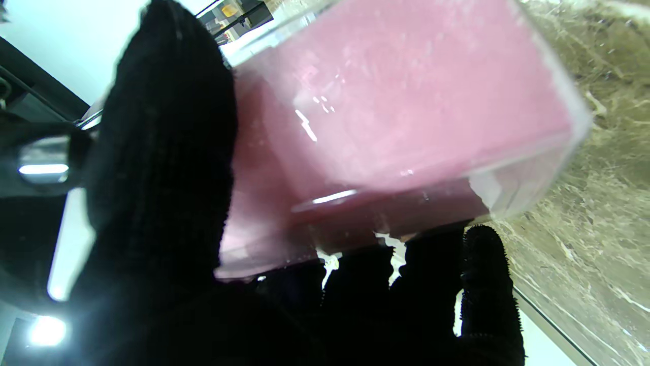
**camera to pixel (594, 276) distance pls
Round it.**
About 9 inches

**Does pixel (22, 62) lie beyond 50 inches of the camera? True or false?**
True

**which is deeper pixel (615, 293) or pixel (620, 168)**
Pixel (615, 293)

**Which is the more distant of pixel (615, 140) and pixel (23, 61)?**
Pixel (23, 61)

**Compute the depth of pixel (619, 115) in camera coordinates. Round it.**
About 5 inches

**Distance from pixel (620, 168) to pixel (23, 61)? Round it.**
About 150 inches

